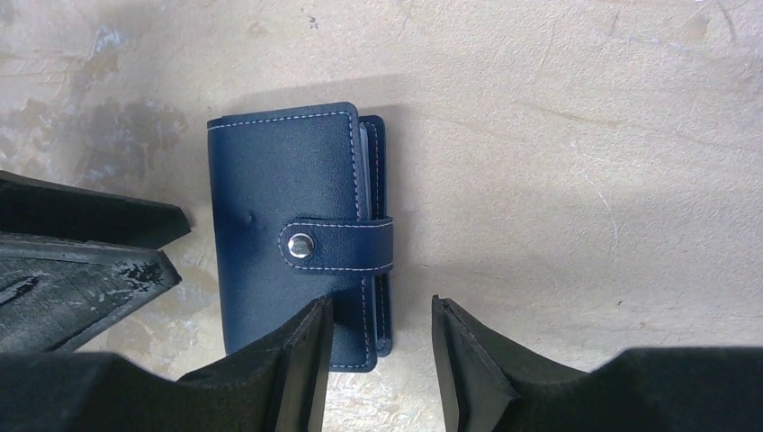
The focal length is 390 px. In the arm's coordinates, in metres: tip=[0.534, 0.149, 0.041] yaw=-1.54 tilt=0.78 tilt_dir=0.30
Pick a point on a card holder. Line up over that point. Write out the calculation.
Card holder: pixel (283, 225)
Where the gripper would land: (393, 306)
Gap right in the picture ≈ -0.039 m
Gap up in the picture ≈ 0.034 m
Picture right, in the arm's axes = (cos(yaw), sin(yaw)) = (cos(-1.54), sin(-1.54)) = (0.031, -1.000)
Picture up, in the arm's axes = (-sin(yaw), cos(yaw)) = (1.000, 0.031)
Move = gap right × picture right + gap up × picture up = -0.039 × (0.031, -1.000) + 0.034 × (1.000, 0.031) = (0.033, 0.040) m
Goal = tip + move = (0.534, 0.149) + (0.033, 0.040) = (0.567, 0.189) m
Length of the move = √(0.033² + 0.040²) = 0.052 m
Lined up before the move (within 0.02 m)? 0.052 ≥ 0.02, so no
